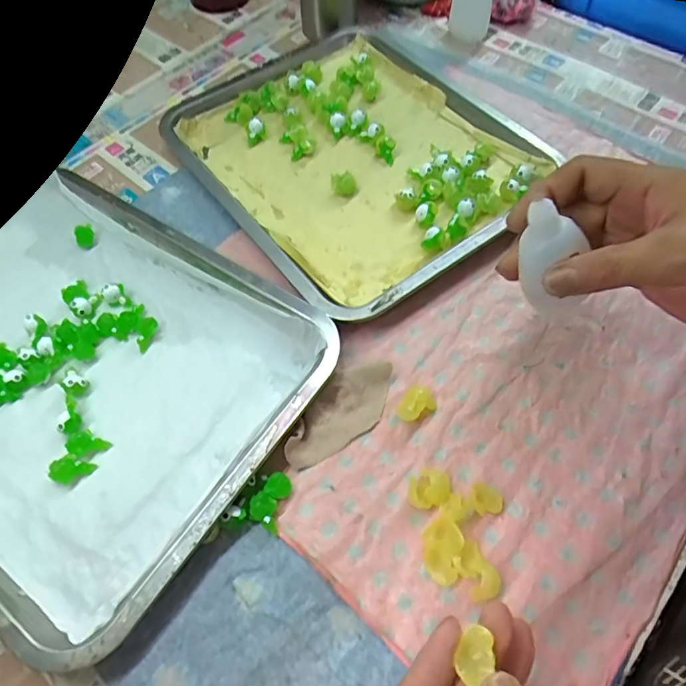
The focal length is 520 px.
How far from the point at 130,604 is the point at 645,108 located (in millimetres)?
580

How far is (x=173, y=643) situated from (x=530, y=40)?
0.633m

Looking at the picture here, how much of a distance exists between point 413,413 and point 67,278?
0.996ft

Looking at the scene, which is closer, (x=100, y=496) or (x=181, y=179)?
(x=100, y=496)

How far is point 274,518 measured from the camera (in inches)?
12.44

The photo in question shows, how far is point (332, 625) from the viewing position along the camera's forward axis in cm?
29.1

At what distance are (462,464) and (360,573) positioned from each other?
0.093m

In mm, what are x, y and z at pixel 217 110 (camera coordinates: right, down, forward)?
(-124, -230, 509)

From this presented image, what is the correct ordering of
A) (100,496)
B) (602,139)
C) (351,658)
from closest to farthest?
(351,658) → (100,496) → (602,139)

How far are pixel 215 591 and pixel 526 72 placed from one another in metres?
0.541

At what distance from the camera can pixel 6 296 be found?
1.375ft

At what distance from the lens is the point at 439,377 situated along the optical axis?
37.2 centimetres

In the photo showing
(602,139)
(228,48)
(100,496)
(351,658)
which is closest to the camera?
(351,658)

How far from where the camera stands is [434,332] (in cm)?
39.1

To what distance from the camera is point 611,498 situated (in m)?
0.320

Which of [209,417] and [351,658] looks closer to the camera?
[351,658]

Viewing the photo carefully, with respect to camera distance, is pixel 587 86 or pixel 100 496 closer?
pixel 100 496

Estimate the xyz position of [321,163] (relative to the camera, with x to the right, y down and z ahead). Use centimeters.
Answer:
(-2.0, -16.8, 48.1)

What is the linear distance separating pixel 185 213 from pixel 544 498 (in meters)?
0.365

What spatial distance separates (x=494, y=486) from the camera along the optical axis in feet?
1.074

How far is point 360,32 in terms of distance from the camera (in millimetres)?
554

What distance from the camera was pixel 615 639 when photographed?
11.46 inches

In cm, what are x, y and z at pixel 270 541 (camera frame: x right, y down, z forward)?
(-4.4, 12.1, 31.4)
